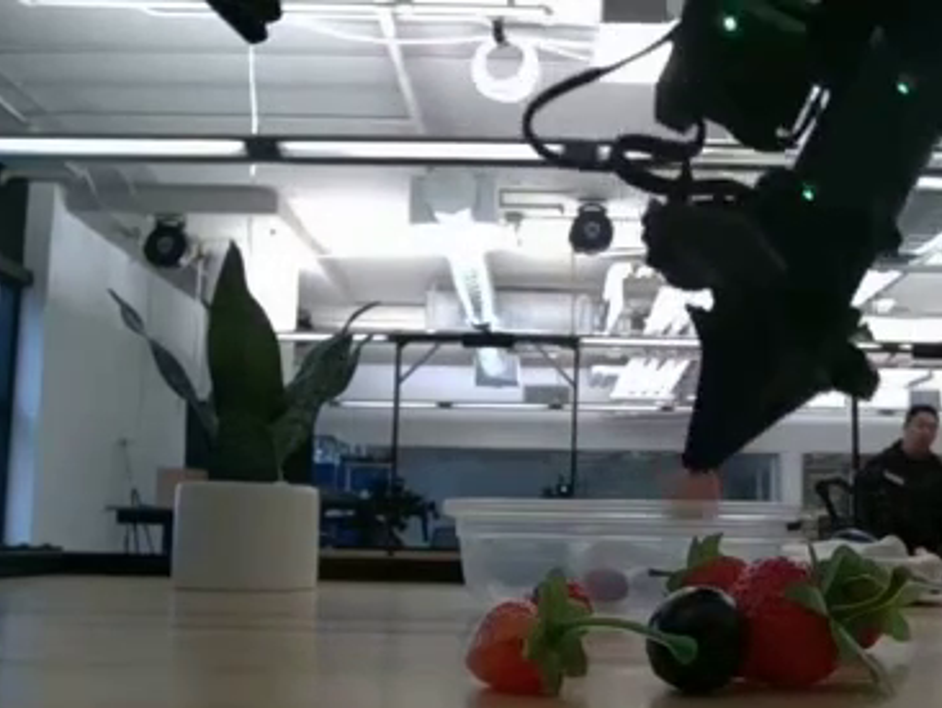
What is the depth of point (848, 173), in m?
0.38
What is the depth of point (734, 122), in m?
0.41
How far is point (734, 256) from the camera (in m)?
0.33
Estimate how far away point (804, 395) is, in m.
0.42
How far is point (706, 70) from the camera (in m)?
0.40
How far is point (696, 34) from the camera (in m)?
0.39
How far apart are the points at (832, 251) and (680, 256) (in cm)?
8.7
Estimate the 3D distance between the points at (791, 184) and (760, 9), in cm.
8.2
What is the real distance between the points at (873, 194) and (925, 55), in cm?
8.2
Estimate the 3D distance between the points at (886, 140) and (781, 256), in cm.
8.9
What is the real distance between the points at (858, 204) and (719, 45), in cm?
9.8
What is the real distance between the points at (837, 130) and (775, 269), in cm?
9.9
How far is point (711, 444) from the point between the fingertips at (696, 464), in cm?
1.7
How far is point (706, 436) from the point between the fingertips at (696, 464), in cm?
1.8
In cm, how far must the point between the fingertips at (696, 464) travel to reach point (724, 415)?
3.2
